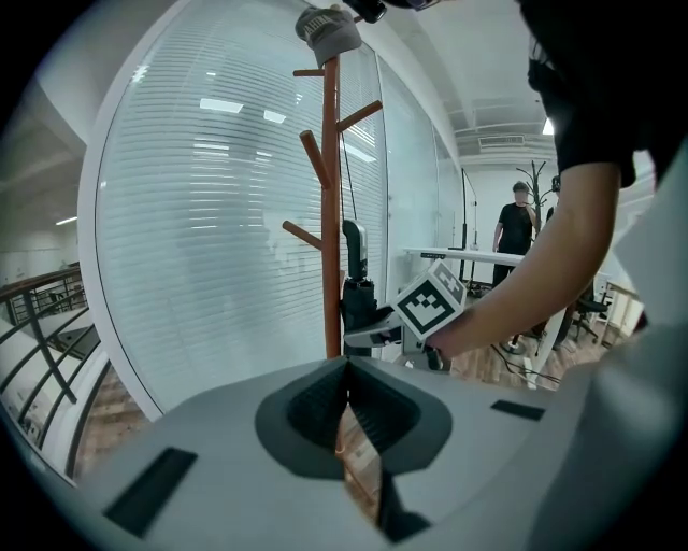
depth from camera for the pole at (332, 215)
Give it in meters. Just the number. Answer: 0.261
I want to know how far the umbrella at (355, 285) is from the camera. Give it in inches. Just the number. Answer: 10.7
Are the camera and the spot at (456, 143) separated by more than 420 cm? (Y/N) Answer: N.
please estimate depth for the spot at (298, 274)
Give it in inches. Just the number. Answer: 20.7
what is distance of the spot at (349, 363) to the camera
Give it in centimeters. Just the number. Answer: 9.7
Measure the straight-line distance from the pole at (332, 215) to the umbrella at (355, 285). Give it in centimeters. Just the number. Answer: 12.4
